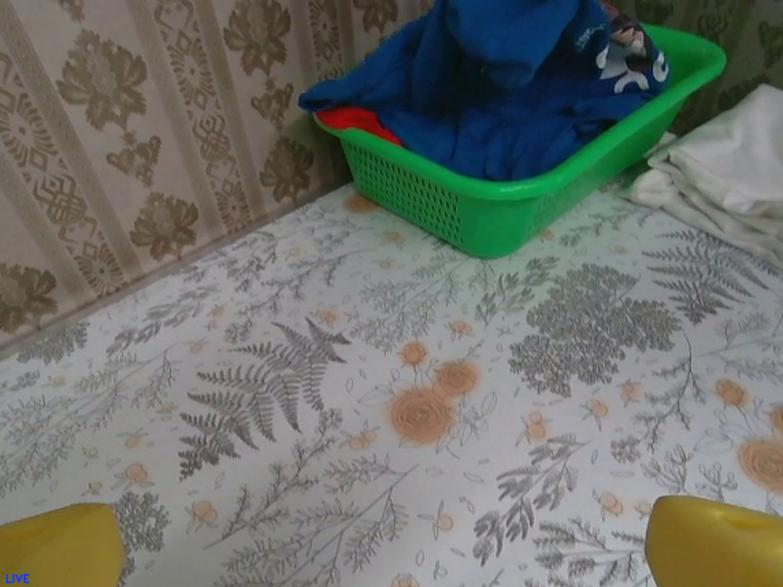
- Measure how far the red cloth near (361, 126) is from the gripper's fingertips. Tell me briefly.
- About 0.415 meters from the red cloth near (361, 126).
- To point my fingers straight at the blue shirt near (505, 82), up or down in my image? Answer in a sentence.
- I'd say up.
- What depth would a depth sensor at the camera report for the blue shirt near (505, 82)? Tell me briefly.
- About 0.364 meters from the camera.
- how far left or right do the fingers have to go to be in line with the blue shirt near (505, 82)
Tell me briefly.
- Approximately 0.088 meters right.
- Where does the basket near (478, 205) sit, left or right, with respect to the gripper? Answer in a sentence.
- I'd say right.
